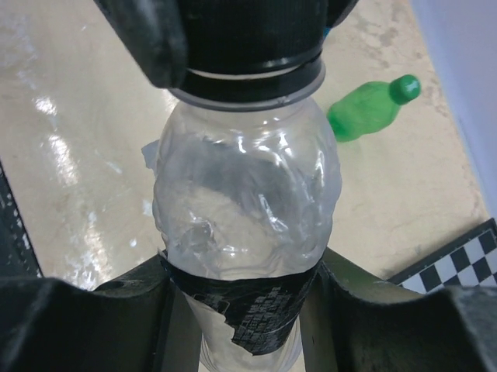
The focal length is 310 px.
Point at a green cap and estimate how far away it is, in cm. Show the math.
Location: (406, 87)
Edges: (399, 78), (411, 100)
Size in the image = sqrt((411 - 399)^2 + (100 - 78)^2) = 25 px
Real size ≈ 2.8 cm
Depth = focal length * real size / size in the image = 310 * 2.8 / 25 = 34.7 cm
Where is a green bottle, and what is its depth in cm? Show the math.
Location: (370, 108)
Edges: (364, 84), (386, 126)
Size in the image = sqrt((386 - 364)^2 + (126 - 84)^2) = 47 px
Real size ≈ 6.2 cm
Depth = focal length * real size / size in the image = 310 * 6.2 / 47 = 40.9 cm
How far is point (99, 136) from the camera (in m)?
0.397
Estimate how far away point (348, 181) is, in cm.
49.0
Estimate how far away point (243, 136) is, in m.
0.068
